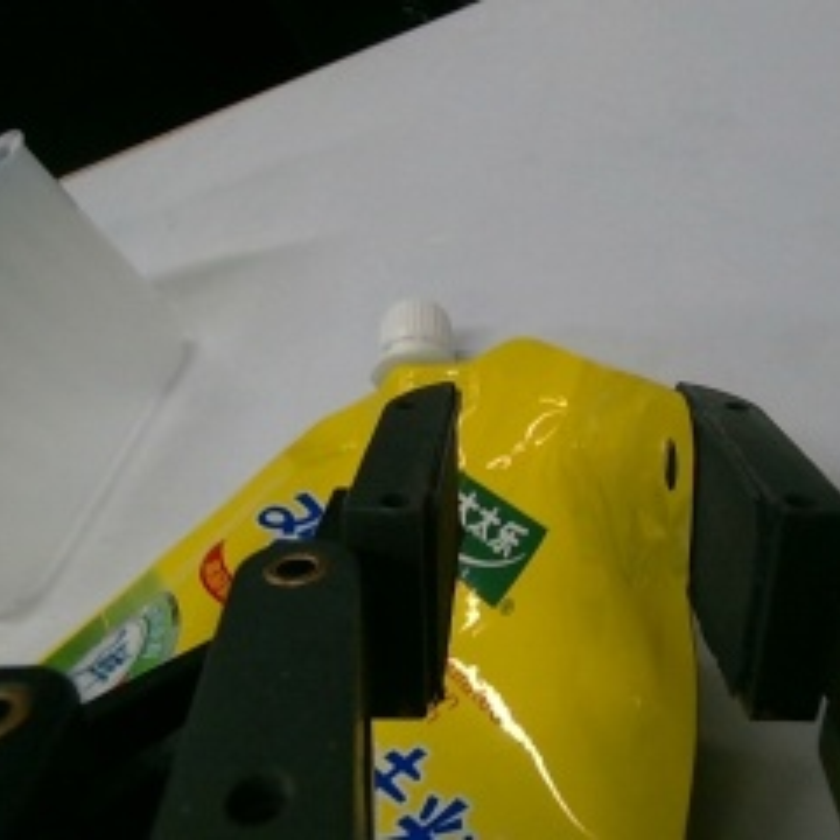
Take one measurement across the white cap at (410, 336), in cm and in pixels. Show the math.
True size ≈ 1.9 cm
Opposite edges: (380, 346), (450, 324)
Size in pixels = √((450 - 380)² + (346 - 324)²) = 73 px
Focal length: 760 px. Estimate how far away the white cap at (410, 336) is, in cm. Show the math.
Depth = focal length × true size / size in pixels = 760 × 1.9 / 73 = 19.8 cm
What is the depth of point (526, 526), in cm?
13.7
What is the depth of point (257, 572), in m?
0.070
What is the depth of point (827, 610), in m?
0.074
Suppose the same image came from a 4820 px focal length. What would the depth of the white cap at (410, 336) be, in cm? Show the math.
Depth = focal length × true size / size in pixels = 4820 × 1.9 / 73 = 125.5 cm
